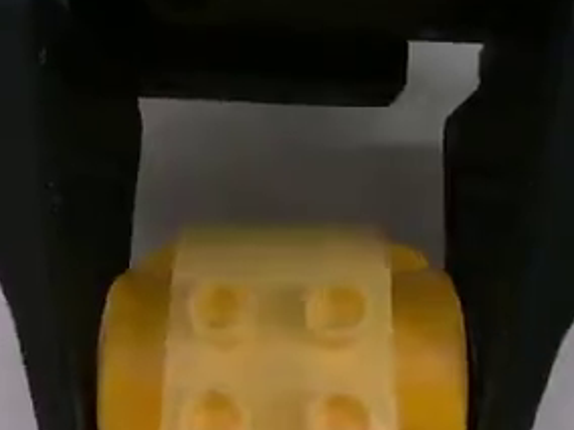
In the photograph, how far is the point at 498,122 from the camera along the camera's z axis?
12.5 cm

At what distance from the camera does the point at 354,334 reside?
0.357 feet

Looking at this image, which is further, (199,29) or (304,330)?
(199,29)

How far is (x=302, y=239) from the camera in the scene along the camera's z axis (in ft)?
0.393

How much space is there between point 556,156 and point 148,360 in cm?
6.2

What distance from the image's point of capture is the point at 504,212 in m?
0.115

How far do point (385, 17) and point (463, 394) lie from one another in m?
0.054

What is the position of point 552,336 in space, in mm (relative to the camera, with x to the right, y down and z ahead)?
(36, 17, 109)

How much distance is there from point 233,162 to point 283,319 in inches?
2.83

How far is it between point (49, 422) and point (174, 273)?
2.9cm

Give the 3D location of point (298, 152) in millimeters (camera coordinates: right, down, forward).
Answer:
(2, -14, 179)

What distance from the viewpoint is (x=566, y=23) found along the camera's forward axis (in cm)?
9.9

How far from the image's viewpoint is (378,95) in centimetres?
14.8

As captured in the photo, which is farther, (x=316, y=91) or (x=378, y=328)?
(x=316, y=91)

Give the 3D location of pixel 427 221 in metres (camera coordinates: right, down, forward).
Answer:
(0.029, 0.002, 0.169)

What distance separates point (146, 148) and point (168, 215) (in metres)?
0.019

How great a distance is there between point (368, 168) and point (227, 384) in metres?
0.082

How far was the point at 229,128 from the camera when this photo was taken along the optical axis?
182 mm

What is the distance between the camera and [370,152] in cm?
17.9

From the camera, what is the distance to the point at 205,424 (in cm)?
10.3

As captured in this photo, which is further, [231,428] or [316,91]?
[316,91]
